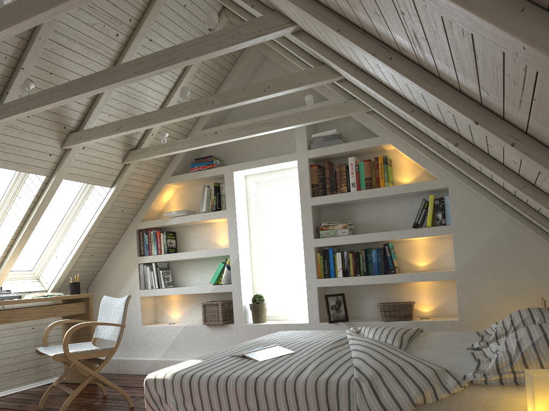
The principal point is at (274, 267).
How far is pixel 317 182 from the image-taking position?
3.78 m

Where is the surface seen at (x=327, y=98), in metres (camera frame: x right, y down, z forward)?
(0.42, -1.33, 3.74)

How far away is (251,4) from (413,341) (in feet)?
6.10

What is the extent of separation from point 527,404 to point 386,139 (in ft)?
8.17

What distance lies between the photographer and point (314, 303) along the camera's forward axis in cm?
377

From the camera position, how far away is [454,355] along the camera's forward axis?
2119mm

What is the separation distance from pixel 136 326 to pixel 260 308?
1.36 meters

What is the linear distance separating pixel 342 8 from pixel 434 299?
2.74 m

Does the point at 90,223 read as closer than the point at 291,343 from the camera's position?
No

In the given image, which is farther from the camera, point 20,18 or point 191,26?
point 191,26

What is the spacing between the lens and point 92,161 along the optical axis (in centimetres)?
369

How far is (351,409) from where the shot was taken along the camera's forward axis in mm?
1695

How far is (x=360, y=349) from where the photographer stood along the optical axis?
83.0 inches

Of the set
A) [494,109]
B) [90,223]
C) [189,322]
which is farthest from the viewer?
[189,322]

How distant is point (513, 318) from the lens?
7.55 feet

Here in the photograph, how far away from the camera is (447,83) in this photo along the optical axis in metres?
1.16

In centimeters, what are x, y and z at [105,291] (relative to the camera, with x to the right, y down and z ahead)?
(-170, 25, 475)

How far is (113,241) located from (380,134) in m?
2.70

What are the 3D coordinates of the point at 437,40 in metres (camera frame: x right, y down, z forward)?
(0.32, -0.44, 0.92)

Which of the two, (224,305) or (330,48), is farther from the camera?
(224,305)

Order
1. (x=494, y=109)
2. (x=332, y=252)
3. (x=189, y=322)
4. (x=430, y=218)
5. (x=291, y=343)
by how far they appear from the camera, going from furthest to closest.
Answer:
(x=189, y=322) > (x=332, y=252) > (x=430, y=218) > (x=291, y=343) > (x=494, y=109)

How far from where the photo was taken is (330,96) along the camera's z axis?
3.69m

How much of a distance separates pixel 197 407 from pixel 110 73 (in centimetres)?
169
